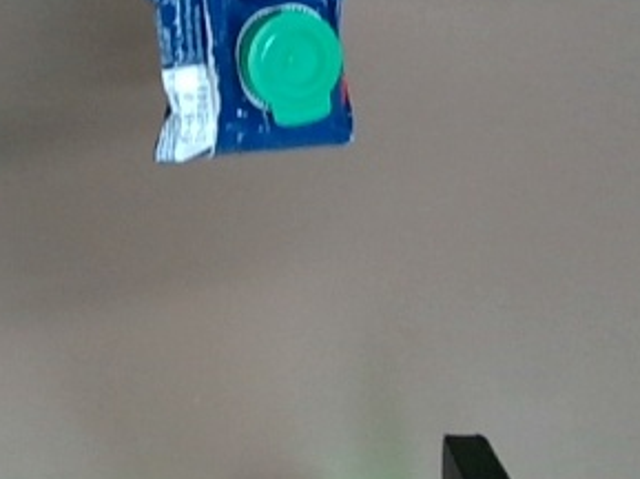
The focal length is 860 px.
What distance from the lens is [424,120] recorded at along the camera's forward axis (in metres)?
0.501

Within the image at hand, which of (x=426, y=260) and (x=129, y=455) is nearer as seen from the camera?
(x=426, y=260)

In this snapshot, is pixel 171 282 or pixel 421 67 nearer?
pixel 421 67

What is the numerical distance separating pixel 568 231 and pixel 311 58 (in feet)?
1.094

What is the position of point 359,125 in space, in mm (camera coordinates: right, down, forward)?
(22, -67, 498)

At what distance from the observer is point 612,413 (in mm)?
644

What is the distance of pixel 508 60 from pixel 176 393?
0.312 meters

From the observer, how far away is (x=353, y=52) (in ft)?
1.550

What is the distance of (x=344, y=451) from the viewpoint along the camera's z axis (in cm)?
64.1

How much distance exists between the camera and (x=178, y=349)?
0.576 meters

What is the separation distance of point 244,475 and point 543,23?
1.254 feet

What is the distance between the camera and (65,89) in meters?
0.467

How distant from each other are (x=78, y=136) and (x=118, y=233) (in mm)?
69

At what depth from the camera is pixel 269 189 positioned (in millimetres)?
516

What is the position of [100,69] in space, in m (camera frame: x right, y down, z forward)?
(-0.122, -0.094, 0.463)

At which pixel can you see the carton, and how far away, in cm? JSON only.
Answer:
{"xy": [255, 34], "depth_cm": 25.7}

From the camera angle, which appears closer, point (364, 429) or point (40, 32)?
point (40, 32)

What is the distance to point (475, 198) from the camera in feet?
1.749
